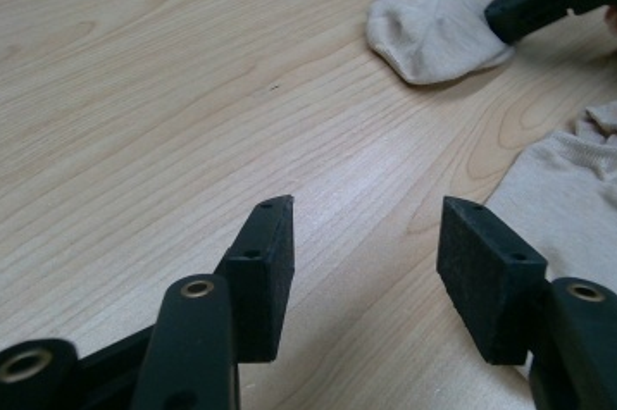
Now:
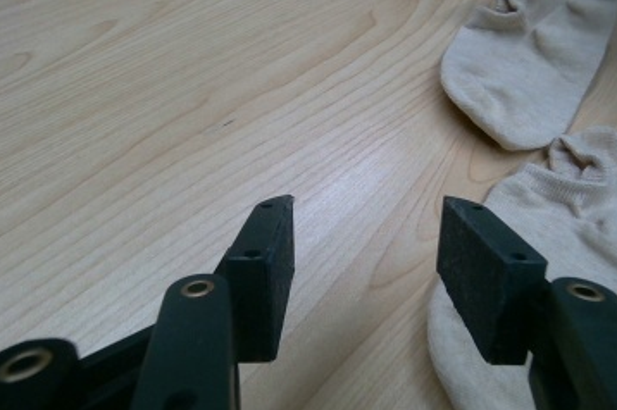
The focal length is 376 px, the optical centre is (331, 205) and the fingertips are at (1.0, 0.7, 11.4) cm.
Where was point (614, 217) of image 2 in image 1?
out of view
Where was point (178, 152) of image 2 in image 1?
[230, 111]
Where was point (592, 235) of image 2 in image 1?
[615, 195]
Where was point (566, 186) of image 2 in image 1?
[591, 150]
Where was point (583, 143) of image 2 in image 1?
[608, 115]
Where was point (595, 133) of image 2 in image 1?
out of view
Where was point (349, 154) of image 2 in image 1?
[386, 118]
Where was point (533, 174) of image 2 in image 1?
[560, 140]
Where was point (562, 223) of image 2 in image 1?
[587, 184]
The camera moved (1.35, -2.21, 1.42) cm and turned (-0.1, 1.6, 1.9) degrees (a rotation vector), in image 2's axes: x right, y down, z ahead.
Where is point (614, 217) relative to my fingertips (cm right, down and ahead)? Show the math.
In image 1: out of view, so can't triangulate
Depth by eye ~ 16.1 cm
Right of the camera ~ 12.3 cm
Down from the camera ~ 0.5 cm
Offset = (right, down, depth) - fingertips = (12.3, 0.5, 16.1) - (1.0, 0.7, 11.4) = (11.3, -0.2, 4.7) cm
If I closed now, would that point be between the fingertips? no
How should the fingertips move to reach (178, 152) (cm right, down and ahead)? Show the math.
In image 1: (230, 111)
Lens distortion: small
With the camera's turn undone = (230, 111) rotated by (0.1, -1.6, -1.9) degrees = (215, 113)
Parallax in y = 113 - 152 = -39 px
Pixels from centre = 113 - 205 = -92 px
Depth = (focal length * move down - pixels from centre * move ahead) / parallax = (376 * (-2.21) - (-92) * 1.42) / (-39) = (-830.96 - (-130.64)) / (-39) = -700.32 / (-39) = 18.0 cm
Right of the camera = (x - centre x) * depth / focal length = (178 - 331) * 18.0 / 376 = -7.3 cm
Down from the camera = (y - centre y) * depth / focal length = (152 - 205) * 18.0 / 376 = -2.5 cm
Offset = (right, down, depth) - fingertips = (-7.3, -2.5, 18.0) - (1.0, 0.7, 11.4) = (-8.3, -3.2, 6.6) cm
If I closed now, would that point be between the fingertips? no
